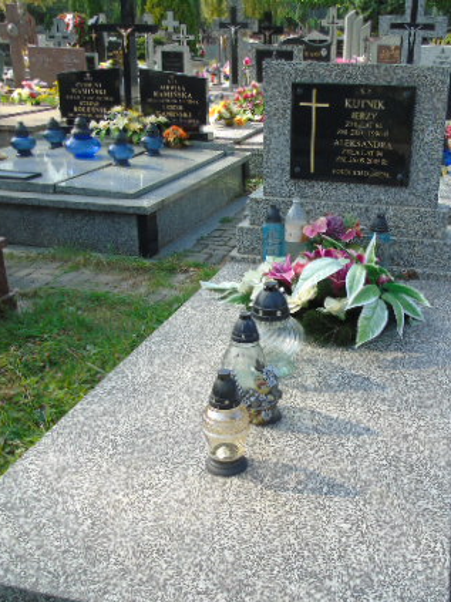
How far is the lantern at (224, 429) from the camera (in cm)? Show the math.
Opposite edges: (226, 369), (226, 477)
Real size ≈ 24.5 cm
Apparent size = 477 − 369 = 108 px
Focal length ≈ 660 px
Distance = focal length × real size / apparent size = 660 × 24.5 / 108 = 149.7 cm
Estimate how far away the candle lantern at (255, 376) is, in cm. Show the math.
Opposite edges: (235, 321), (276, 423)
Real size ≈ 28.6 cm
Apparent size = √((276 − 235)² + (423 − 321)²) = 110 px
Distance = focal length × real size / apparent size = 660 × 28.6 / 110 = 171.6 cm
